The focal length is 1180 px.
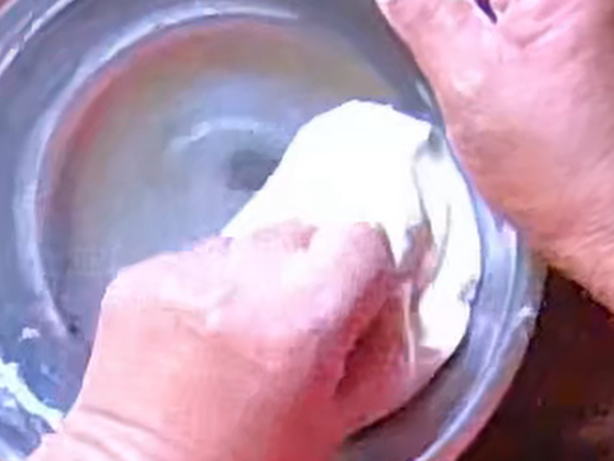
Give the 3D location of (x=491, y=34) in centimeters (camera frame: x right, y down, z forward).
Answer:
(5.2, -5.5, 33.2)

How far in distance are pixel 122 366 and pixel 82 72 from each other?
0.112 metres

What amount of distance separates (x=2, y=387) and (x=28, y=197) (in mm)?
67

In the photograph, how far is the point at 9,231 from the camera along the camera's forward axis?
0.408 m

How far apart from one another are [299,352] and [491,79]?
0.092 meters

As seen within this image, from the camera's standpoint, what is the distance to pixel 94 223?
0.424m

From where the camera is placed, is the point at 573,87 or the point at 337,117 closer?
the point at 573,87

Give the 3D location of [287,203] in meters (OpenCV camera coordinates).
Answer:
(-0.006, -0.008, 0.372)

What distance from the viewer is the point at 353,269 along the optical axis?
0.331 m

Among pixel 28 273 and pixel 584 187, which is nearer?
pixel 584 187

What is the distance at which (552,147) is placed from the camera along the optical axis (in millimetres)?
323

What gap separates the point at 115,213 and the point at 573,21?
18.3 centimetres

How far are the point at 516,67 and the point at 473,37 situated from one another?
0.060 feet

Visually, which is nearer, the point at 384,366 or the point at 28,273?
the point at 384,366

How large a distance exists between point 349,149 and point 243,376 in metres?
0.093

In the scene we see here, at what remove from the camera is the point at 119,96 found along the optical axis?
410 mm

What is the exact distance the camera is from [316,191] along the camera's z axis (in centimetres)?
37.3

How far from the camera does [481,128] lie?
327 mm

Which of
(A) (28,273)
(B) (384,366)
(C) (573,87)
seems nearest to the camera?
(C) (573,87)

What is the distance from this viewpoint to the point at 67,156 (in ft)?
1.349

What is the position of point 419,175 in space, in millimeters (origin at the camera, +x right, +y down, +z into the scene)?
(36, -18, 382)

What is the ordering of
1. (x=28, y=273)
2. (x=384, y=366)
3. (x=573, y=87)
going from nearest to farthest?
1. (x=573, y=87)
2. (x=384, y=366)
3. (x=28, y=273)

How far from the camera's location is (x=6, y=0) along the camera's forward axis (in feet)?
1.229
